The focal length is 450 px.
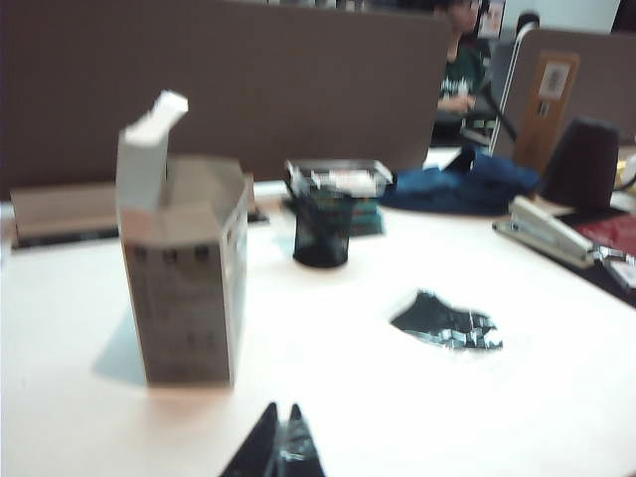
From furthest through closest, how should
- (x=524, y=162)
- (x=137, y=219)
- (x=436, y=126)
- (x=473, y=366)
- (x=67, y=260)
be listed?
(x=436, y=126)
(x=524, y=162)
(x=67, y=260)
(x=473, y=366)
(x=137, y=219)

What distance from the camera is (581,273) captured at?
691mm

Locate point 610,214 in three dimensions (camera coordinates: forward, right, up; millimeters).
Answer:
(919, 576, 52)

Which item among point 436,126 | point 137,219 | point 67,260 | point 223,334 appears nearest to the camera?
point 137,219

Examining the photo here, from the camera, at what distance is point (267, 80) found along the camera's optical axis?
783 mm

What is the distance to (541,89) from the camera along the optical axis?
0.867m

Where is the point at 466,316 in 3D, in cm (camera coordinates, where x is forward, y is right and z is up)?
(56.7, 17.6, -9.6)

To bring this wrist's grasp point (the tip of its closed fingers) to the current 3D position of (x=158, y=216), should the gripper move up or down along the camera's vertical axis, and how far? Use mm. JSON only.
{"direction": "up", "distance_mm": 55}

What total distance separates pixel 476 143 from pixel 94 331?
1.207m

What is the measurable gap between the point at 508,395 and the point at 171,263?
13.64 inches

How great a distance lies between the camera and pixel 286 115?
2.715ft

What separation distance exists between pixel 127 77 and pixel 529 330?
67.0cm

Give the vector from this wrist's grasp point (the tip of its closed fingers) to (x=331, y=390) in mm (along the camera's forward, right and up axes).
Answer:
(344, 14, -108)

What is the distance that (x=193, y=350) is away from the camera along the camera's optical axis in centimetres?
39.6

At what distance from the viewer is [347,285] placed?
2.006 ft

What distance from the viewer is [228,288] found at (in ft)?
1.237

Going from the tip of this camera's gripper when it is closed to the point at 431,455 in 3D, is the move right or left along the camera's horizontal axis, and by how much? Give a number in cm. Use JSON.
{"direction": "right", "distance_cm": 9.8}

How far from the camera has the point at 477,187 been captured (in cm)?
84.3

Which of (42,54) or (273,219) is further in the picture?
(273,219)

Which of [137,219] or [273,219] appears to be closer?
[137,219]

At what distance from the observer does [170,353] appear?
0.395m

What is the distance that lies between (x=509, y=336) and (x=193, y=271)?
38.2 centimetres

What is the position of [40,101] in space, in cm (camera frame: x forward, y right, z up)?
(65.7, -41.5, 20.0)

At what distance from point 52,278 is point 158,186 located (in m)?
0.265

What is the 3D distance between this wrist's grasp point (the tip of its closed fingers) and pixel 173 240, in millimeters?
272

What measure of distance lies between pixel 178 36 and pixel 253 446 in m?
0.735

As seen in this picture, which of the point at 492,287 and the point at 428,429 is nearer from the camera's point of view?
the point at 428,429
